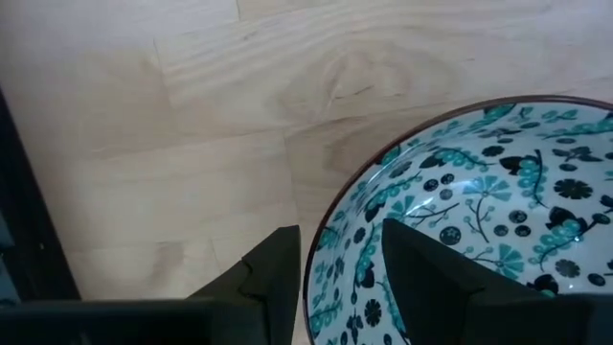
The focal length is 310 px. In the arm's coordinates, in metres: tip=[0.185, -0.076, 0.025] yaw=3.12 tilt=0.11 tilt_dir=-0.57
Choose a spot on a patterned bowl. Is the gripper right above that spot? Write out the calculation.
Patterned bowl: at (492, 177)
Going straight down, the gripper lands at: (338, 190)
Error right in the picture ≈ 0.063 m
Error up in the picture ≈ 0.013 m
Picture right, in the arm's axes = (cos(yaw), sin(yaw)) = (cos(3.12), sin(3.12)) = (-1.000, 0.022)
Picture up, in the arm's axes = (-sin(yaw), cos(yaw)) = (-0.022, -1.000)
Move = error right × picture right + error up × picture up = 0.063 × (-1.000, 0.022) + 0.013 × (-0.022, -1.000) = (-0.063, -0.012) m
Goal = tip + move = (0.185, -0.076) + (-0.063, -0.012) = (0.122, -0.088) m
Length of the move = √((-0.063)² + (-0.012)²) = 0.064 m
Lined up (within 0.02 m)? 0.064 ≥ 0.02, so no
